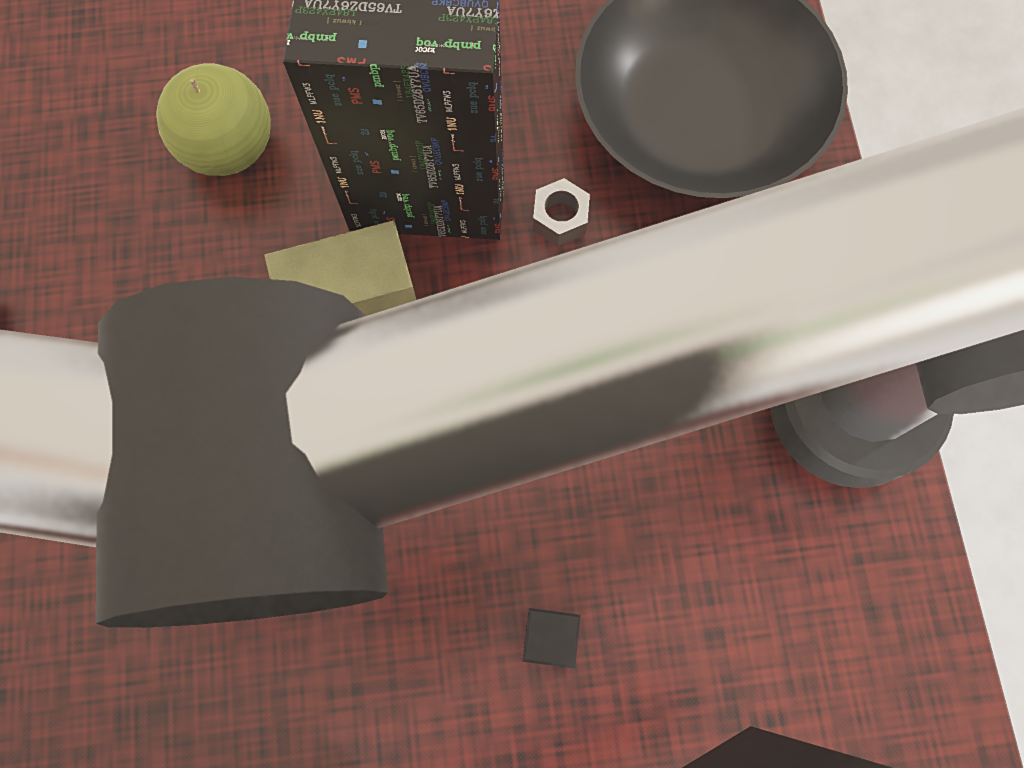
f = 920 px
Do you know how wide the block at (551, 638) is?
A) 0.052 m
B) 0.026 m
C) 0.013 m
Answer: B
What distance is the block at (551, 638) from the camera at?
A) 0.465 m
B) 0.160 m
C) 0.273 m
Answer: A
